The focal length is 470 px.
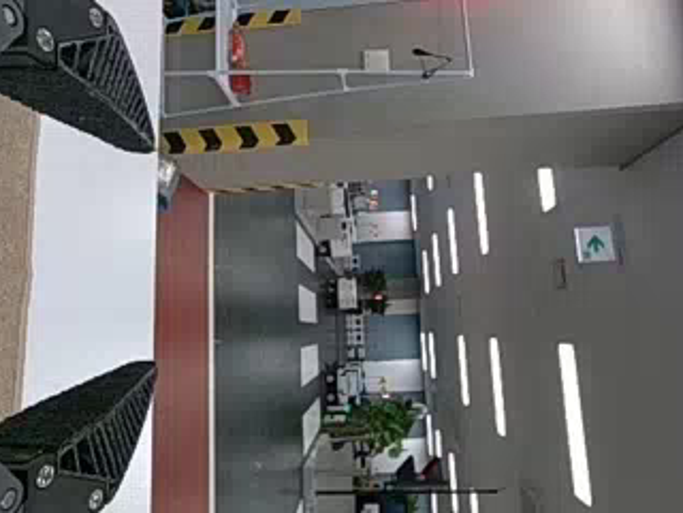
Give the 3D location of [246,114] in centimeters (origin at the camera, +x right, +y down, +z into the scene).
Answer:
(-47.5, -70.9, 229.9)

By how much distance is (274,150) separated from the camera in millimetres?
2468

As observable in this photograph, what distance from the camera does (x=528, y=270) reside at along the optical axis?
16.065 ft

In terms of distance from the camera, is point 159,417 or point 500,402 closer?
point 159,417

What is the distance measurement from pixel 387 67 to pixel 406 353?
34.684ft

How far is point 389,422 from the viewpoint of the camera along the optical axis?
916.5 cm

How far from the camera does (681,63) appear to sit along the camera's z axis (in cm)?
217.3

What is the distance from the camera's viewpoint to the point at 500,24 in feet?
7.45

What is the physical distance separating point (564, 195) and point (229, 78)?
117.30 inches

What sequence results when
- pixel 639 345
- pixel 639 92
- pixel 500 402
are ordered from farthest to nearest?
pixel 500 402, pixel 639 345, pixel 639 92

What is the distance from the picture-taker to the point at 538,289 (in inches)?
180.70

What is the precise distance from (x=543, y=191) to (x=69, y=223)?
4411 millimetres

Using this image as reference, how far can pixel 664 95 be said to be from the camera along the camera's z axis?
7.073 ft

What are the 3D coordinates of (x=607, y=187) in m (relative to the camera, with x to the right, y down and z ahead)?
(1.803, -0.471, 3.156)

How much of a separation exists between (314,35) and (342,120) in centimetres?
49.6

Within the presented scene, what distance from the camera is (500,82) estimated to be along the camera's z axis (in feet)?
7.31

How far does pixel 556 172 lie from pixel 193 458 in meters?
3.60

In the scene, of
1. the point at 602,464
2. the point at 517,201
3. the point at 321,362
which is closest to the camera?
the point at 602,464

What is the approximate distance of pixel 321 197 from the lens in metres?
7.54

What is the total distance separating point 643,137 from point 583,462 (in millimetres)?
2602

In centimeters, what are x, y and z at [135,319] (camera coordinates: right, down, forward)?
(-24.0, 7.4, 53.5)

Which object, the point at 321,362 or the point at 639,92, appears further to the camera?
the point at 321,362

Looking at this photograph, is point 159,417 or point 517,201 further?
point 517,201
